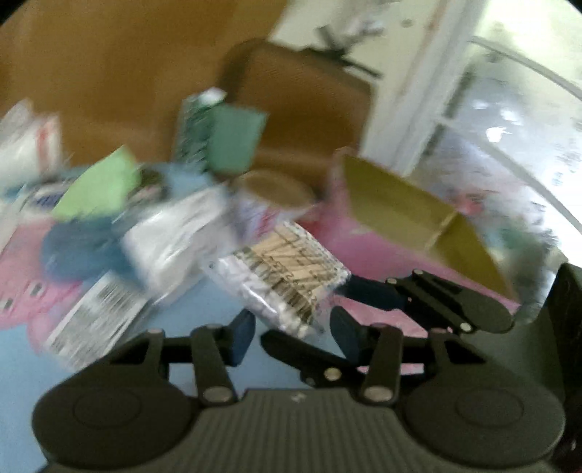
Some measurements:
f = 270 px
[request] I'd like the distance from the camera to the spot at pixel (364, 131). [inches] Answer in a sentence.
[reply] The camera's distance to the spot at pixel (364, 131) comes out to 23.4 in.
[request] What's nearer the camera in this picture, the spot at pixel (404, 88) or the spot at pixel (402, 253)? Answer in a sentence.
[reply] When the spot at pixel (404, 88) and the spot at pixel (402, 253) are compared by distance to the camera, the closer is the spot at pixel (402, 253).
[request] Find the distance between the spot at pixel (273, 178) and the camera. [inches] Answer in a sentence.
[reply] The depth at the spot at pixel (273, 178) is 12.4 in.
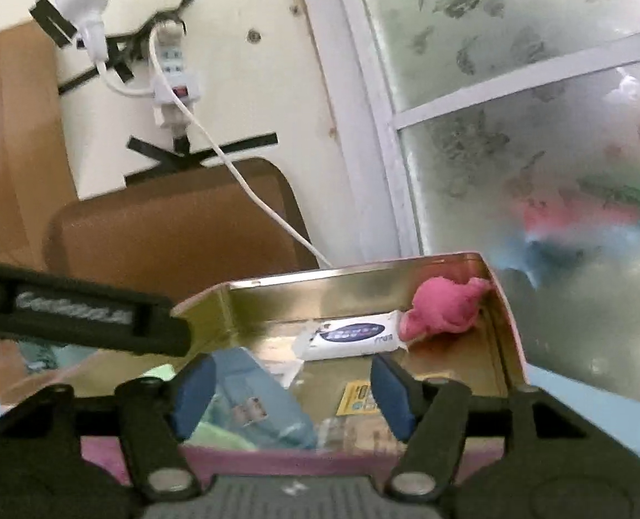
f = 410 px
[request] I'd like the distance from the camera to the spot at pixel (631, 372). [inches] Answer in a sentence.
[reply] The camera's distance to the spot at pixel (631, 372) comes out to 12.1 in.
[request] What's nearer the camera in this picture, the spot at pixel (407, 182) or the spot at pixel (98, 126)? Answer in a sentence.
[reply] When the spot at pixel (407, 182) and the spot at pixel (98, 126) are compared by distance to the camera, the closer is the spot at pixel (98, 126).
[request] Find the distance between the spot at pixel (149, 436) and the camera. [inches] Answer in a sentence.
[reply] The depth at the spot at pixel (149, 436) is 2.7 in.
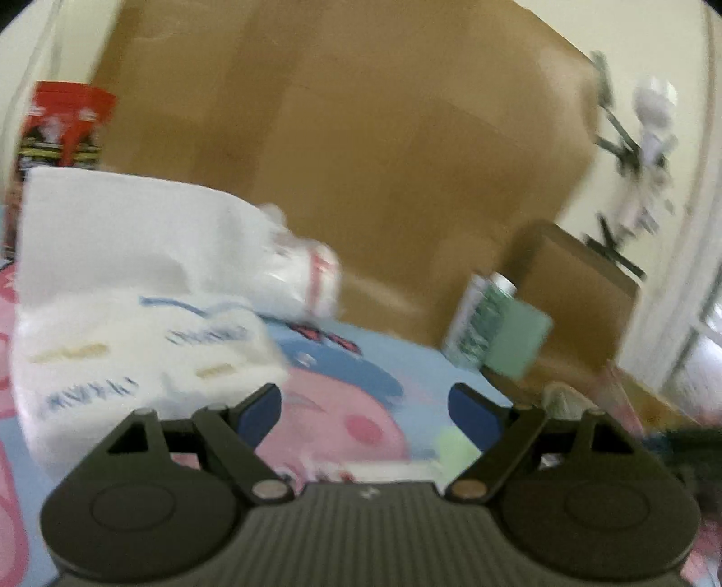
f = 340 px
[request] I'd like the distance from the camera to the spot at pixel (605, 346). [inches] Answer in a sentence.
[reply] The camera's distance to the spot at pixel (605, 346) comes out to 21.5 in.
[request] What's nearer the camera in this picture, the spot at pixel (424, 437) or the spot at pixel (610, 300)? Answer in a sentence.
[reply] When the spot at pixel (424, 437) and the spot at pixel (610, 300) are compared by distance to the camera, the closer is the spot at pixel (424, 437).
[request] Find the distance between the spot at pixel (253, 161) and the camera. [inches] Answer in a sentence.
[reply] The depth at the spot at pixel (253, 161) is 14.8 in.
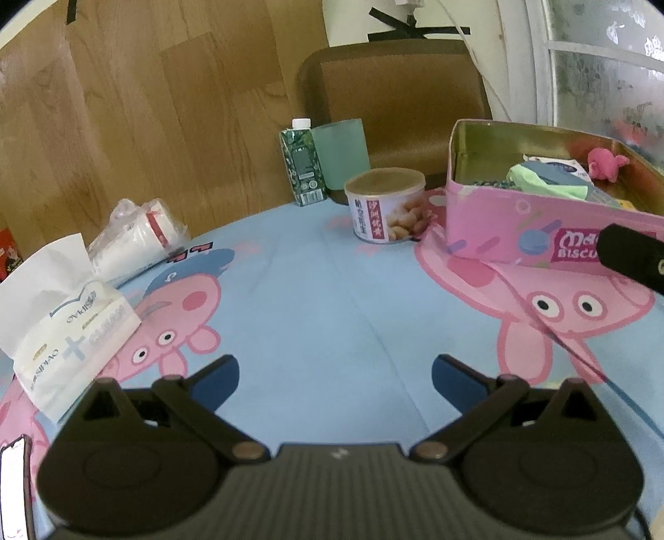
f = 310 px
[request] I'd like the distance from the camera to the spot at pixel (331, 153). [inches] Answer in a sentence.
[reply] The camera's distance to the spot at pixel (331, 153) comes out to 17.0 in.
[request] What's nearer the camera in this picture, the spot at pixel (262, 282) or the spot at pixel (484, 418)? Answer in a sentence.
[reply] When the spot at pixel (262, 282) and the spot at pixel (484, 418) are compared by distance to the camera, the closer is the spot at pixel (484, 418).
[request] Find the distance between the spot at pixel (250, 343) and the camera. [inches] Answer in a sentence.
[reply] The depth at the spot at pixel (250, 343) is 9.2 in.
